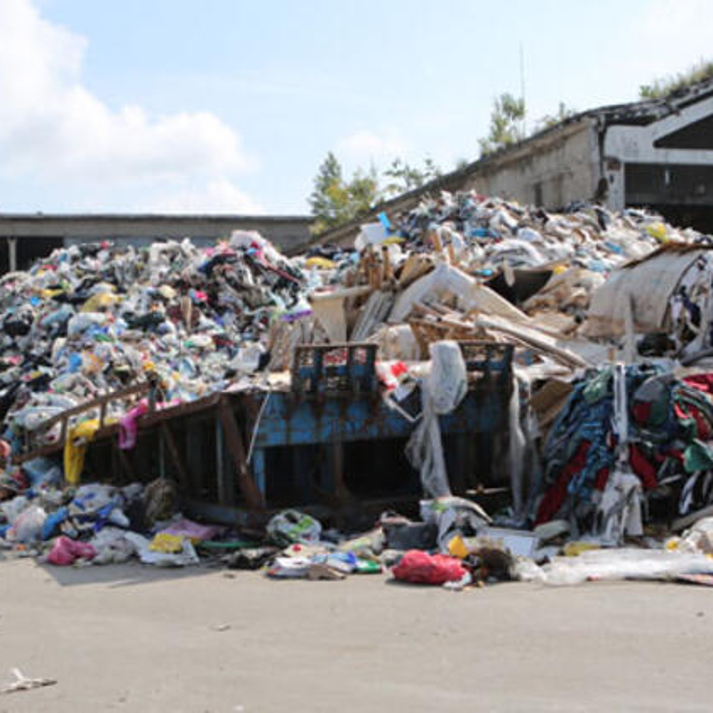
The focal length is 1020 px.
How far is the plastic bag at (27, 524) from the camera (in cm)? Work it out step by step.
Opposite edges: (38, 505), (18, 544)
Physical span: about 35.3 cm
Span in pixels = sqrt((38 - 18)^2 + (544 - 505)^2) = 44 px
Depth = focal length * physical span / span in pixels = 1020 * 35.3 / 44 = 818.3 cm
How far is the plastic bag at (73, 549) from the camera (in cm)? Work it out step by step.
Opposite edges: (49, 547), (92, 559)
Physical span: about 31.9 cm
Span in pixels = sqrt((92 - 49)^2 + (559 - 547)^2) = 45 px
Depth = focal length * physical span / span in pixels = 1020 * 31.9 / 45 = 723.1 cm
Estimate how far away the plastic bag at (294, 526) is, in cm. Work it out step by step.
Opposite edges: (268, 520), (320, 539)
Physical span: about 37.7 cm
Span in pixels = sqrt((320 - 268)^2 + (539 - 520)^2) = 55 px
Depth = focal length * physical span / span in pixels = 1020 * 37.7 / 55 = 699.2 cm
